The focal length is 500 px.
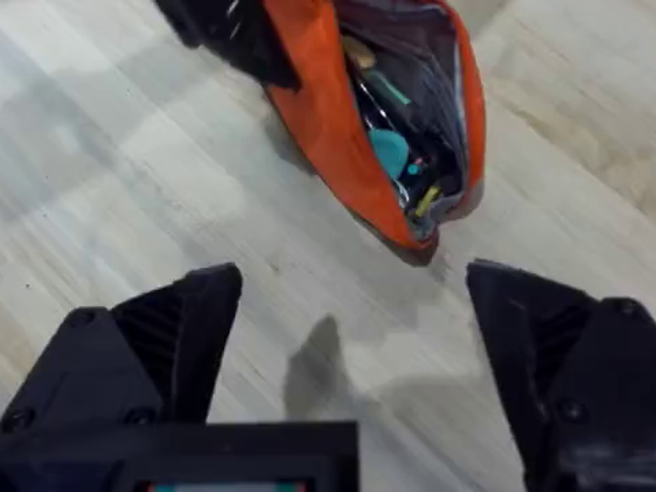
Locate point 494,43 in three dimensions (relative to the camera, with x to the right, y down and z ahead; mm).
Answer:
(132, -162, 390)

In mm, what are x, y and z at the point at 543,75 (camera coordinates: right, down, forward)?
(167, -132, 379)

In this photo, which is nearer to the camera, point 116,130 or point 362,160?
point 362,160

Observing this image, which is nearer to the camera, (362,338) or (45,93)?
(362,338)

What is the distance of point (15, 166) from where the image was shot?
0.426 meters

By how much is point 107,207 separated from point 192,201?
70 millimetres

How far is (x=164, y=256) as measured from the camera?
1.290ft

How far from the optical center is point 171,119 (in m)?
0.415

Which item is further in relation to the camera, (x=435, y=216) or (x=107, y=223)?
(x=107, y=223)

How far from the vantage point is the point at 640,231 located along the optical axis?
347 mm

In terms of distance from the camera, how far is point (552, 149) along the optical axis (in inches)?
14.46

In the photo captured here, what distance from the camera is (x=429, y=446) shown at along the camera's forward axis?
34.1cm

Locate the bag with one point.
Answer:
(316, 101)

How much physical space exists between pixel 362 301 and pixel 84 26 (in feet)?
1.124

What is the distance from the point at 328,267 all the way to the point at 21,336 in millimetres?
244

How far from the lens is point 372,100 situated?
35.8 centimetres

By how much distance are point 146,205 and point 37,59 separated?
17.5 cm

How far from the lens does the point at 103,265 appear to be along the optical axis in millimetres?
399
